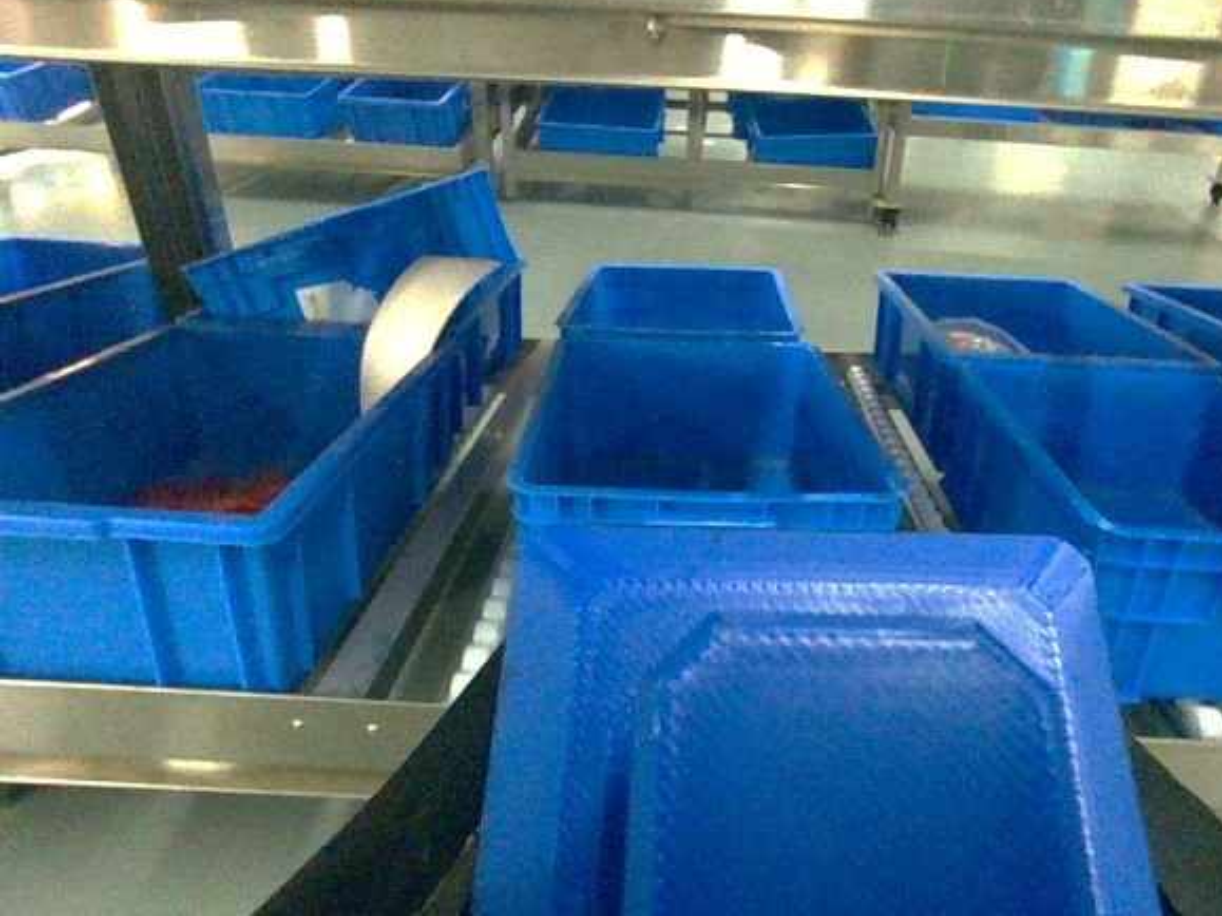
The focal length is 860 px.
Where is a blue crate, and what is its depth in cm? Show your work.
Pixel: (752, 724)
Edges: (497, 721), (1119, 721)
Size in pixels = 1119 - 497 = 622 px
Actual size ≈ 4.7 cm
Distance from the camera = focal length · actual size / size in pixels = 860 · 4.7 / 622 = 6.5 cm
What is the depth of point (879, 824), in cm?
6.1
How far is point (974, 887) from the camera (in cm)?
5.9
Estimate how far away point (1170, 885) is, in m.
0.060
